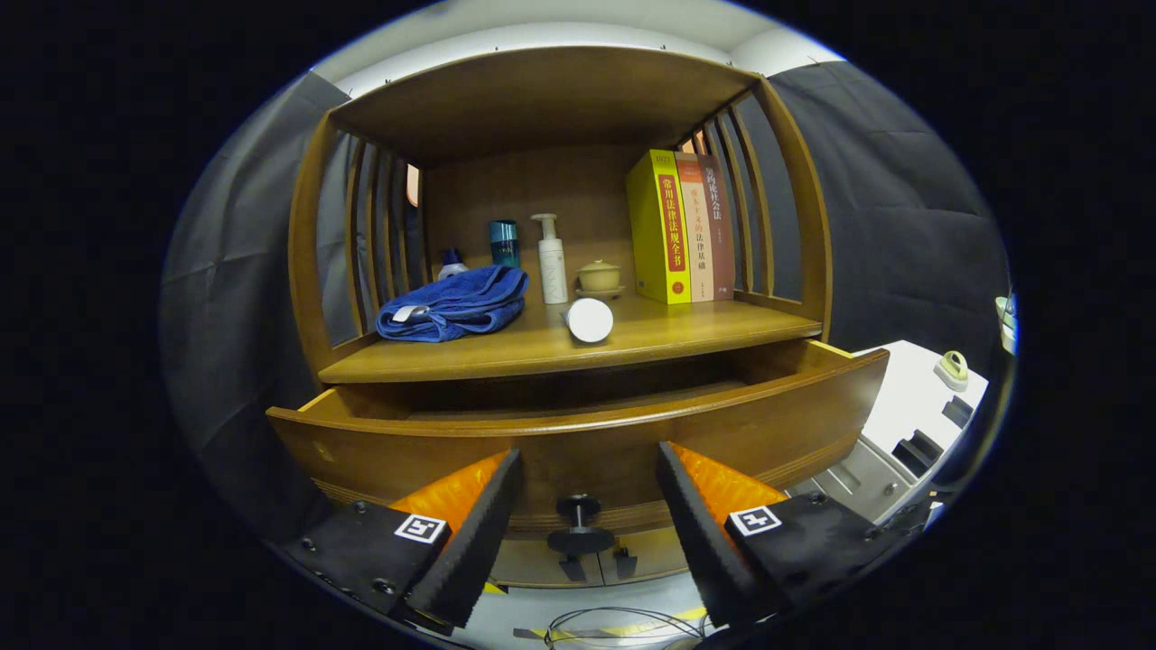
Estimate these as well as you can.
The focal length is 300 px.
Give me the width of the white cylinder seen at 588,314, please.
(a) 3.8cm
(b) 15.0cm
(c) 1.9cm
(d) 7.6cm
(a) 3.8cm
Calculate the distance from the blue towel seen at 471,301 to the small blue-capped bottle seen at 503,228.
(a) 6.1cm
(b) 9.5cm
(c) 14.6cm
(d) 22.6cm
(d) 22.6cm
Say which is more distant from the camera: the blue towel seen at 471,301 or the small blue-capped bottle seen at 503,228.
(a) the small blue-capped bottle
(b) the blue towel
(a) the small blue-capped bottle
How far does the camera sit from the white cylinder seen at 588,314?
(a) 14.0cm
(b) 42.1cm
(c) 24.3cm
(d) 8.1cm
(c) 24.3cm
